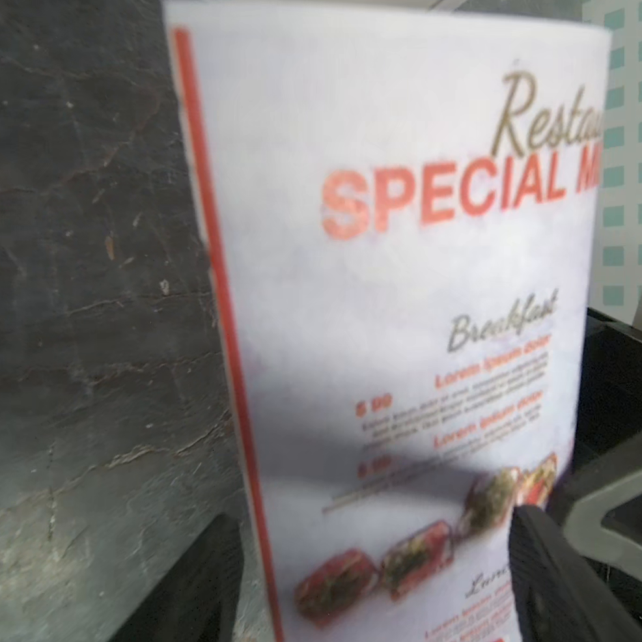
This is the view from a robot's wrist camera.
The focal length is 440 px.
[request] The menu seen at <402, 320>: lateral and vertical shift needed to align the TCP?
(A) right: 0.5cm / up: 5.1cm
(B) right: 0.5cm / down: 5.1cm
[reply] A
